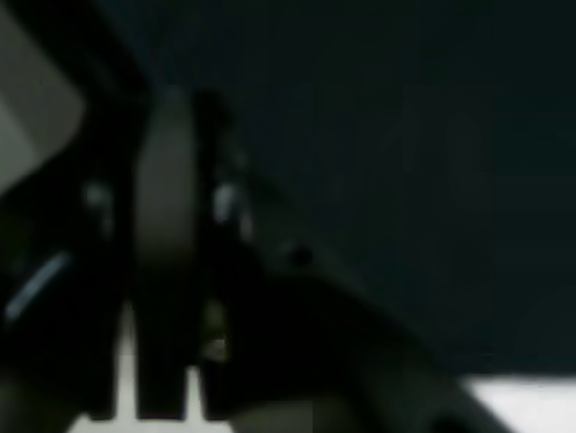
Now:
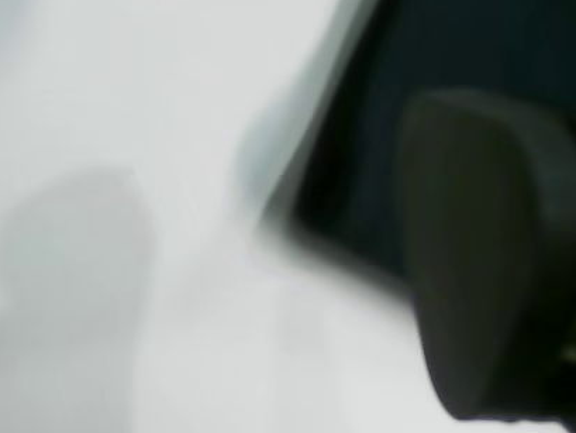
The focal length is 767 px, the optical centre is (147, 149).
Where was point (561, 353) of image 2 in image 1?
on the gripper
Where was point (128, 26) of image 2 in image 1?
out of view
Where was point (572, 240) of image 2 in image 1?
on the gripper
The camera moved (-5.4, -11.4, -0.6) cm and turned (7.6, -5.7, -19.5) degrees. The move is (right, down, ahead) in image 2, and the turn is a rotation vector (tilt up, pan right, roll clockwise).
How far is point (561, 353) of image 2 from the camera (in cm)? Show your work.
Same point in image 1: it moves with the camera, so can't triangulate
Estimated depth: about 7.3 cm
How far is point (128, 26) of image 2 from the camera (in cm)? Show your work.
Same point in image 1: out of view, so can't triangulate
Estimated depth: about 20.0 cm
